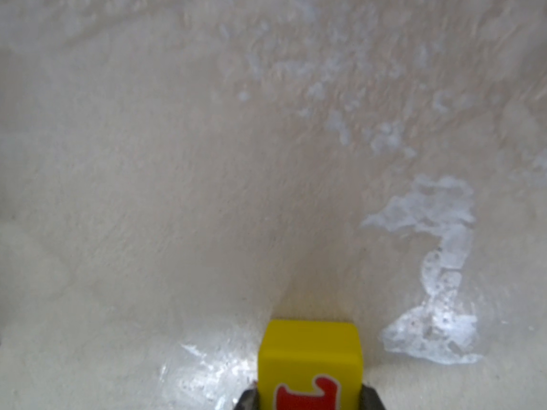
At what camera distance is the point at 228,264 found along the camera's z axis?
10.5 centimetres

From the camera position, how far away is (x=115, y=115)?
103mm

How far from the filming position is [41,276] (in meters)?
0.115

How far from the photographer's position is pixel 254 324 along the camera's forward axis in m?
0.106

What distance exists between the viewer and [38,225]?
0.112 m

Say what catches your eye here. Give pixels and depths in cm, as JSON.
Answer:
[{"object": "yellow block", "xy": [309, 343], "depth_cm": 9.1}]

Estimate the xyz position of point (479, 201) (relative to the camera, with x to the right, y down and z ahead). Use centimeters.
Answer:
(6.1, -0.1, 9.0)

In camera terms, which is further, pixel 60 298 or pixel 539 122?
pixel 60 298

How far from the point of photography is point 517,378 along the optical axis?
96 millimetres

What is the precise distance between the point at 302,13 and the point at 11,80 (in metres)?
0.086

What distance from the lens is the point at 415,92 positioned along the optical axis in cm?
8.8

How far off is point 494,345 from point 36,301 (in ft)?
0.501

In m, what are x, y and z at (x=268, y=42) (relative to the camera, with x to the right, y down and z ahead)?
(-0.001, -0.042, 0.093)

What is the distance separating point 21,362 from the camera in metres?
0.121

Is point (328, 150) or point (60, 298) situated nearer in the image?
point (328, 150)

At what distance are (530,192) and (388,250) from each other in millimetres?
44
